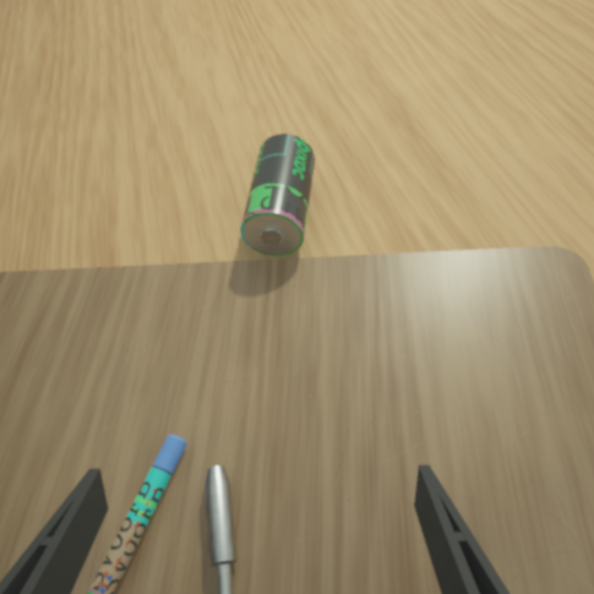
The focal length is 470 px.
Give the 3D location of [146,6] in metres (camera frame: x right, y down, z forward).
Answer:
(-0.148, -0.284, 0.460)

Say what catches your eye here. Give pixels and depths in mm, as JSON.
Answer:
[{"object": "battery", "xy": [279, 196], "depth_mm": 232}, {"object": "plug", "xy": [221, 529], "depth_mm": 165}, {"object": "pen", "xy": [124, 546], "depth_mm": 168}]

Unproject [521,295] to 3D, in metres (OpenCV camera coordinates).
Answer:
(0.103, 0.000, 0.216)

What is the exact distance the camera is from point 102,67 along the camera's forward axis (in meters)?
0.401

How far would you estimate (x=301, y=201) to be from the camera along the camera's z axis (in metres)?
0.239

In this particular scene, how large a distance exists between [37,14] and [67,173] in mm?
290

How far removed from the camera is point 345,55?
359 millimetres

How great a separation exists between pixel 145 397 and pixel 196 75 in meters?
0.275

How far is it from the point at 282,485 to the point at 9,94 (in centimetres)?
40.5

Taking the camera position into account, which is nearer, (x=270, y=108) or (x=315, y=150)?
(x=315, y=150)

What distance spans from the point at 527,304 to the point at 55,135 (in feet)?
1.119

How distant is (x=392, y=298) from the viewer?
225mm

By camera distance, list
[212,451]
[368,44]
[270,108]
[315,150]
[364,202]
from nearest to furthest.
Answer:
[212,451]
[364,202]
[315,150]
[270,108]
[368,44]

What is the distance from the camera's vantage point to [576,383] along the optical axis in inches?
7.45

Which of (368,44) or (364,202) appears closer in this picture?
(364,202)

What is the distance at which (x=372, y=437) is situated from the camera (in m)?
0.187

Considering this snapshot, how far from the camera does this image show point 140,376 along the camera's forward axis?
0.715 ft

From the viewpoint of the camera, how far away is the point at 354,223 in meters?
0.259
